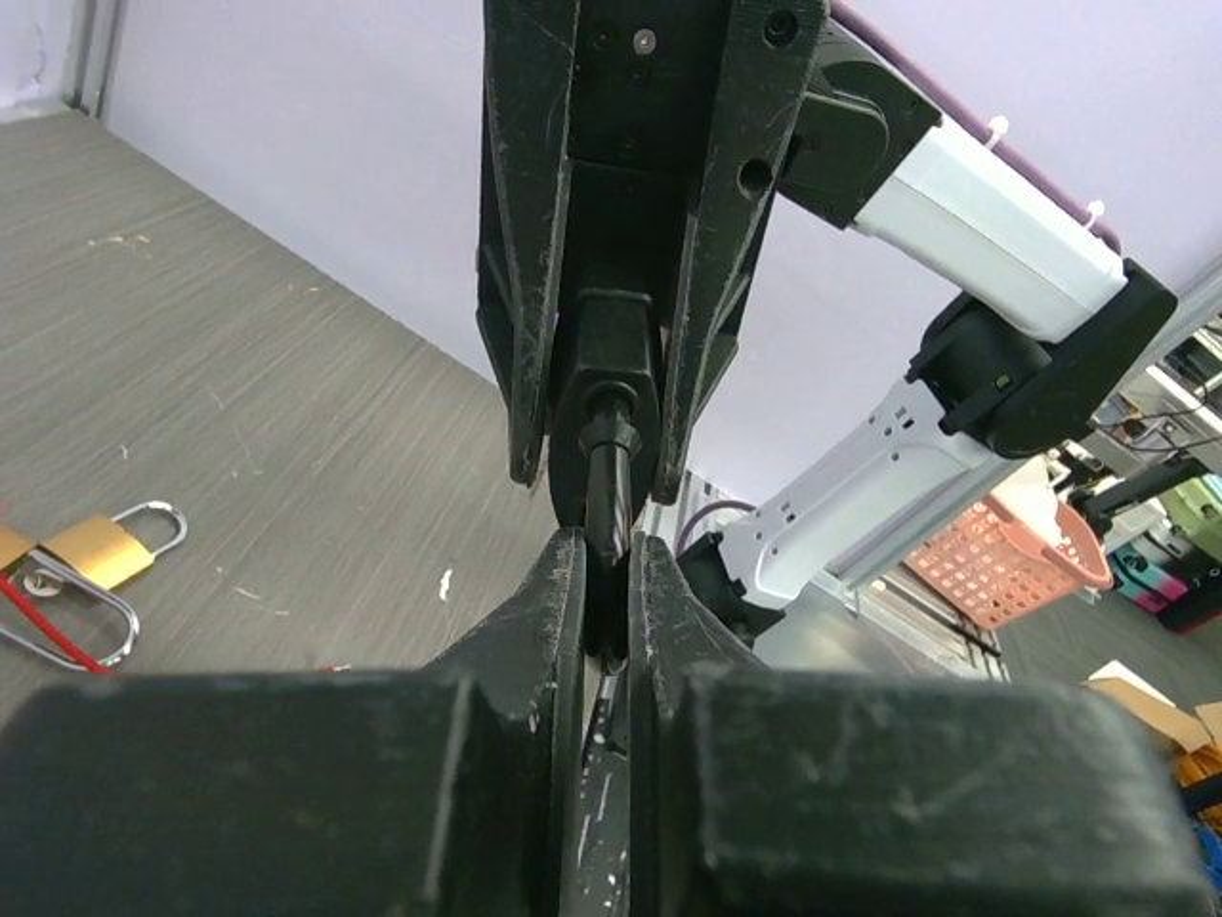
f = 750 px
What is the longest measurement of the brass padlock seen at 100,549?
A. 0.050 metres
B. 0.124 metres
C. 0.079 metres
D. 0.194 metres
C
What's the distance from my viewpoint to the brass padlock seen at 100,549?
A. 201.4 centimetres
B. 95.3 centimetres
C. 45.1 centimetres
C
